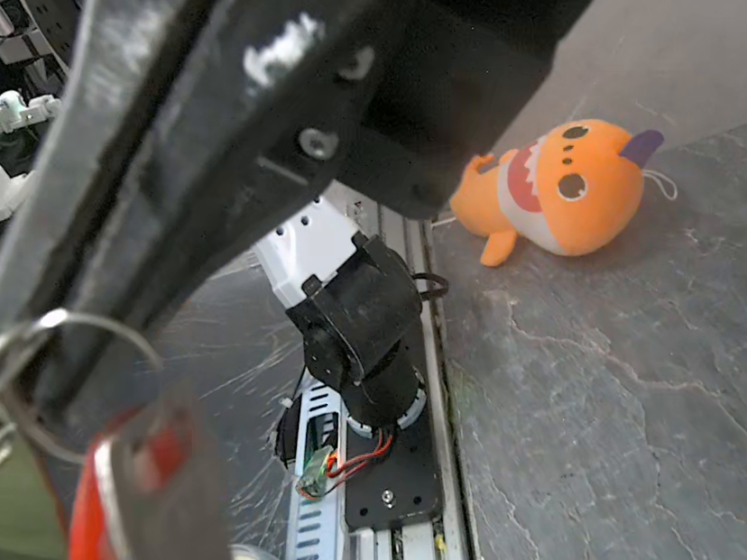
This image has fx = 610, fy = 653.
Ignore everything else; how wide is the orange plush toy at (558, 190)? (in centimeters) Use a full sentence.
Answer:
Width-wise, the orange plush toy at (558, 190) comes in at 10.4 cm.
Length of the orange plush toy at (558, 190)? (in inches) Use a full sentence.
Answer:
End to end, the orange plush toy at (558, 190) spans about 6.8 in.
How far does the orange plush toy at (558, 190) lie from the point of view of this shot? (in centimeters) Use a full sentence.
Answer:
The orange plush toy at (558, 190) appears at a camera distance of 51.7 cm.
